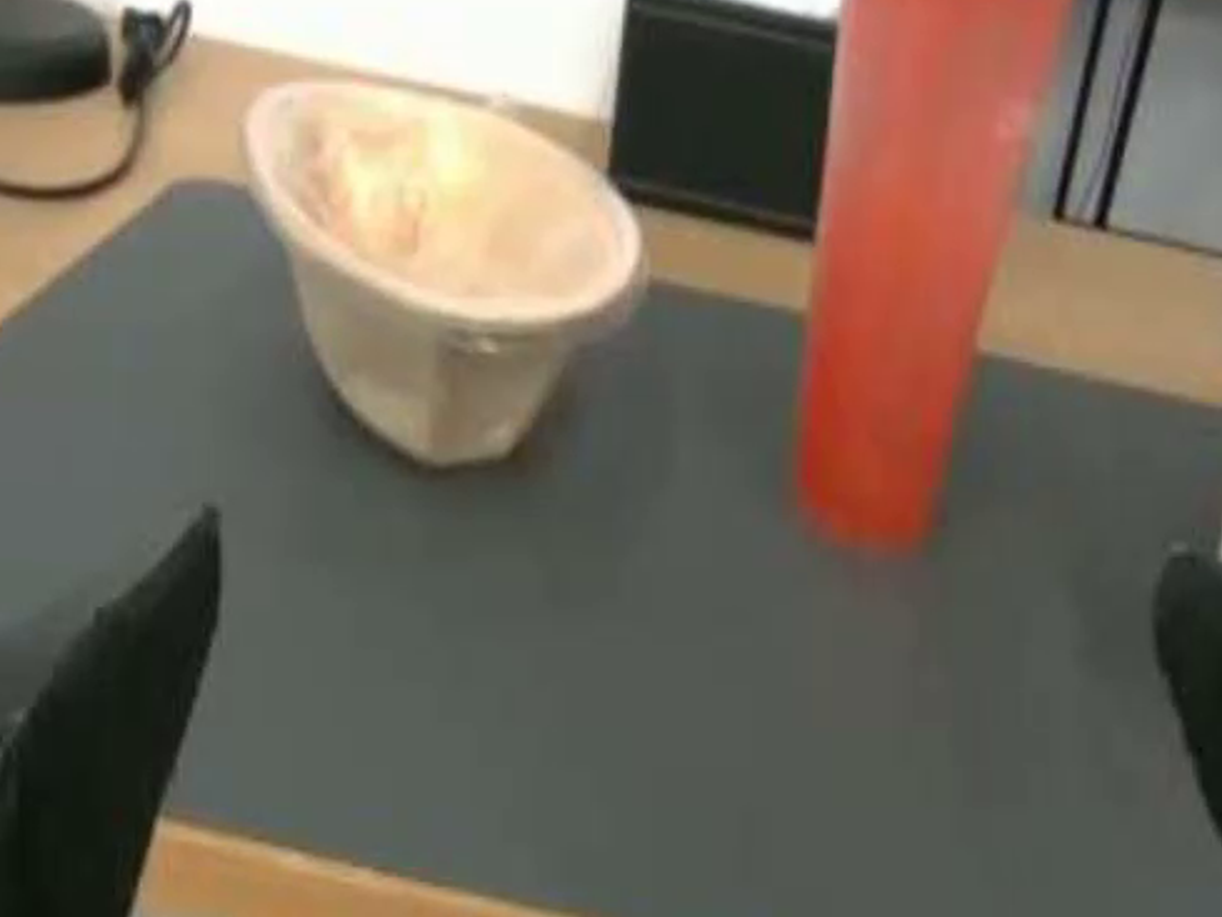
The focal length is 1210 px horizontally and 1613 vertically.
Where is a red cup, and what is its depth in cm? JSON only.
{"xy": [955, 16], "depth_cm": 38.3}
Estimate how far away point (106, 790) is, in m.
0.10
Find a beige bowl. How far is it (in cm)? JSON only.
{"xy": [463, 253], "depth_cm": 54.7}
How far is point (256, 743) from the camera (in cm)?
33.2
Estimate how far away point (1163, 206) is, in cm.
291.9
